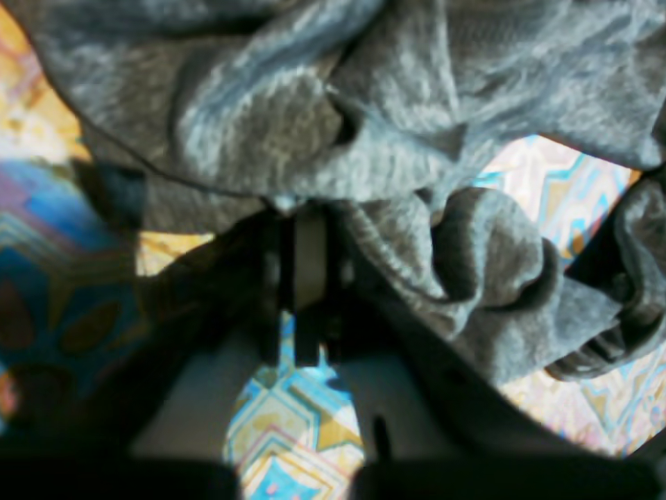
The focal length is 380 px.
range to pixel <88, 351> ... 8.5 cm
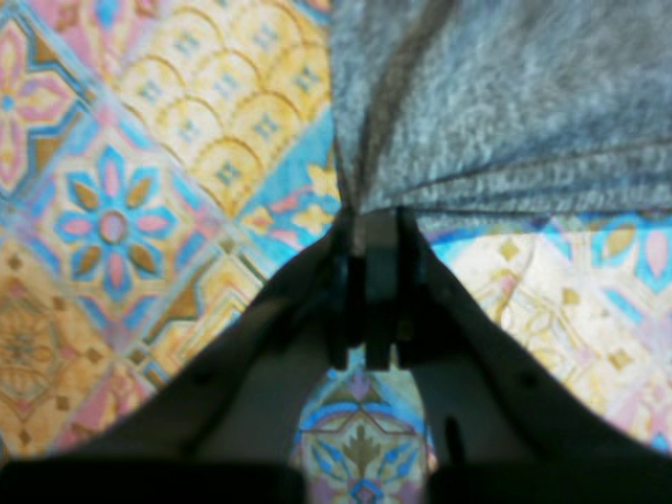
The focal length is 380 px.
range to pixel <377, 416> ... 17.0 cm
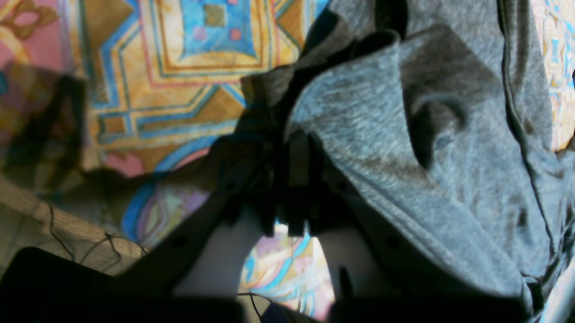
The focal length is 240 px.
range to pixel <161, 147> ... 11.7 cm
